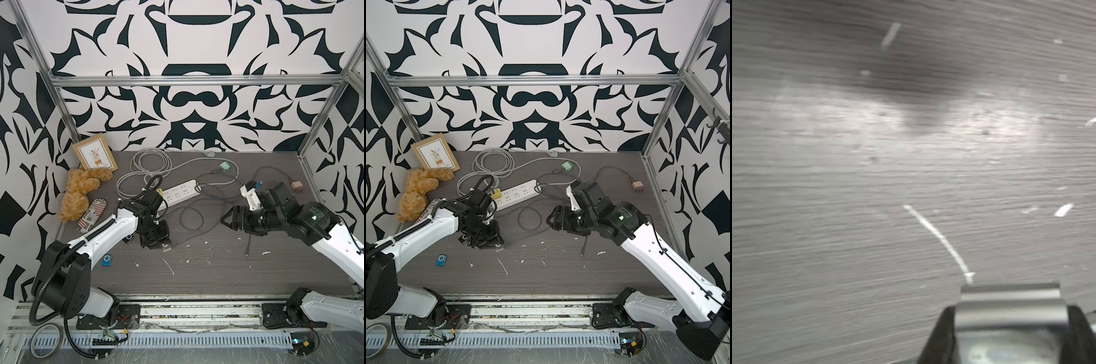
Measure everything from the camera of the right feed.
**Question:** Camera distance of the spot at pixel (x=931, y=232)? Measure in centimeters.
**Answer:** 17.5 centimeters

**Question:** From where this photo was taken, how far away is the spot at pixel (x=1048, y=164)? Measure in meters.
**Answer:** 0.164 meters

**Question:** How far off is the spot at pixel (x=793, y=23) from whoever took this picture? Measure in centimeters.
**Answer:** 11.1 centimeters

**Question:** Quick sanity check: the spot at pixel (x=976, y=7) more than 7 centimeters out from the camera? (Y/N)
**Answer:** Y

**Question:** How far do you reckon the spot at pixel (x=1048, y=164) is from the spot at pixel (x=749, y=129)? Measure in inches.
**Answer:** 5.1 inches

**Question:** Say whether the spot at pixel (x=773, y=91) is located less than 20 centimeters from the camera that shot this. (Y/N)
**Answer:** Y

